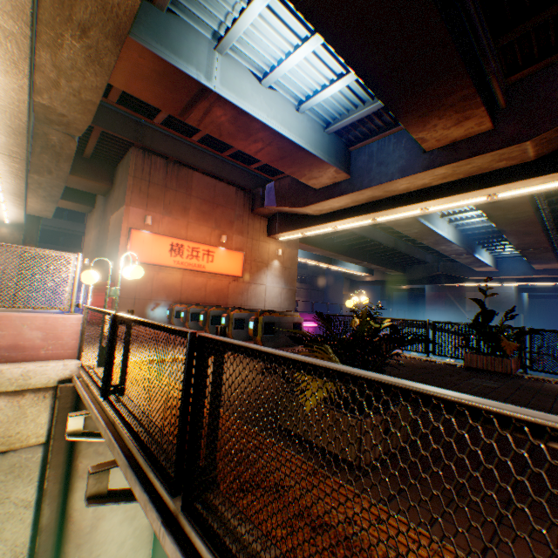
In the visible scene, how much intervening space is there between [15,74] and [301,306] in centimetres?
5380

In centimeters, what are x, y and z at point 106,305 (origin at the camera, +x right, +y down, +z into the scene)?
(-337, 52, 546)

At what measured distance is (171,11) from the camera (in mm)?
7520

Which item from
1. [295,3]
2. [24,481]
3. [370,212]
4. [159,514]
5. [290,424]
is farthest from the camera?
[370,212]

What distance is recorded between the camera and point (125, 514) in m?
5.29

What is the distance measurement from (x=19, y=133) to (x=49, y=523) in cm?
1040

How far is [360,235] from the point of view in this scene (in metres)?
29.7

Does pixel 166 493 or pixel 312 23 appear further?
pixel 312 23

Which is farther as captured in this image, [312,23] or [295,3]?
[312,23]

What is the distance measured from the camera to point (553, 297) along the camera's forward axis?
51.3 metres

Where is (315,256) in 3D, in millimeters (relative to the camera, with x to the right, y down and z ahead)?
(4778, -2936, 36844)

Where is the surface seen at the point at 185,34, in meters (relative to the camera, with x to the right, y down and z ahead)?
(-2.61, -6.81, 7.77)

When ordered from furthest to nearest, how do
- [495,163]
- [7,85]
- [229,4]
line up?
[495,163] → [229,4] → [7,85]

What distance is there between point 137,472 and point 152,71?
9.43 meters

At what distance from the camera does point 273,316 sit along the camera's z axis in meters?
9.40

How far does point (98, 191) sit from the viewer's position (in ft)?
55.9

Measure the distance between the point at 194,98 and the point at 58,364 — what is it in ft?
26.8

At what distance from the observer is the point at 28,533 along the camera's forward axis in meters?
4.98

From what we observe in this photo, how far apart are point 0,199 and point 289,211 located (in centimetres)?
1588

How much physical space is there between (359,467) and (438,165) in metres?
11.0

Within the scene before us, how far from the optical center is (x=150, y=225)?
47.0ft

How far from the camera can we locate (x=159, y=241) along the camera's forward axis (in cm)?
1442

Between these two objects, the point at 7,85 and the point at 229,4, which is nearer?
the point at 7,85
